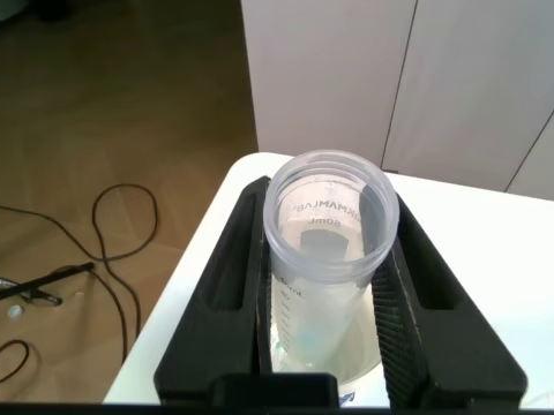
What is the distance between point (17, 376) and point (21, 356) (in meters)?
0.052

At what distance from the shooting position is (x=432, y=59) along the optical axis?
2.977 ft

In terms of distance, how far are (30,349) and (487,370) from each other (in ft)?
4.083

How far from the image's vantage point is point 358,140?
44.80 inches

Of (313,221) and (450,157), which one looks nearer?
(313,221)

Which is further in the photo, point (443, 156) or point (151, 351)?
point (443, 156)

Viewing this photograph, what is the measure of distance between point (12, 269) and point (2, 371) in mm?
331

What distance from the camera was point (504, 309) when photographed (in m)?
0.227

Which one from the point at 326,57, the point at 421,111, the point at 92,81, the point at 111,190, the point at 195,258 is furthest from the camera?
the point at 92,81

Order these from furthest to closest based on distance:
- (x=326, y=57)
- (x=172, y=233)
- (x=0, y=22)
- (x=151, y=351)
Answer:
(x=0, y=22), (x=172, y=233), (x=326, y=57), (x=151, y=351)

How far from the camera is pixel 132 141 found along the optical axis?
1552 millimetres

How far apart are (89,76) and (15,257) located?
1074 millimetres

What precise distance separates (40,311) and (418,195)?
3.842 ft

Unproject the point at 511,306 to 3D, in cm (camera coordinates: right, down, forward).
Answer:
(14.5, 6.1, 22.8)

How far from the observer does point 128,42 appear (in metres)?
2.086

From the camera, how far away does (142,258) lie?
3.898 feet

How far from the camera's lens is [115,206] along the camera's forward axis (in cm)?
132.8

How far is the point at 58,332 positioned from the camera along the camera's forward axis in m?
1.044

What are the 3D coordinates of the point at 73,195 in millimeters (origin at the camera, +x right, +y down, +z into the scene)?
(-751, -45, 1376)

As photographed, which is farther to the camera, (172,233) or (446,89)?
(172,233)

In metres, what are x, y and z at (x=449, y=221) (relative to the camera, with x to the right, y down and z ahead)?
(0.126, 0.011, 0.270)

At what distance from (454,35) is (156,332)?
0.923 m

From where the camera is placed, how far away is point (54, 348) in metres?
1.017
